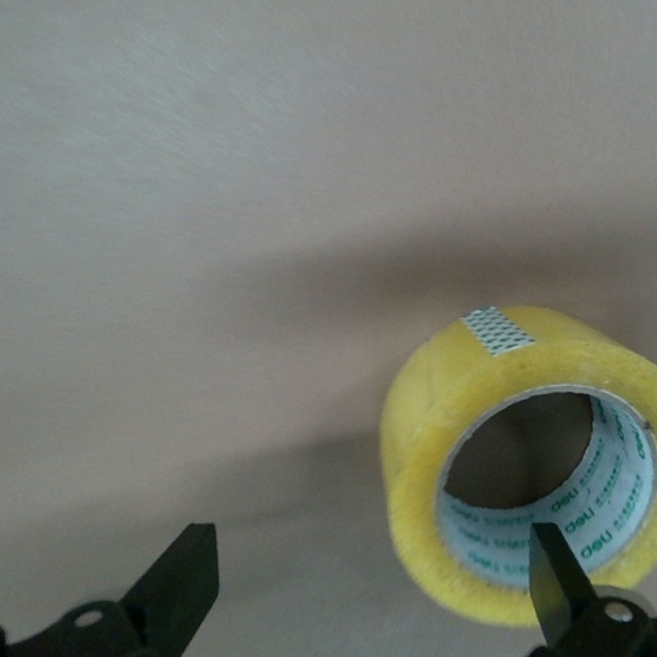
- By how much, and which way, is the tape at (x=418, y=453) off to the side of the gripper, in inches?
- right 0.5 in
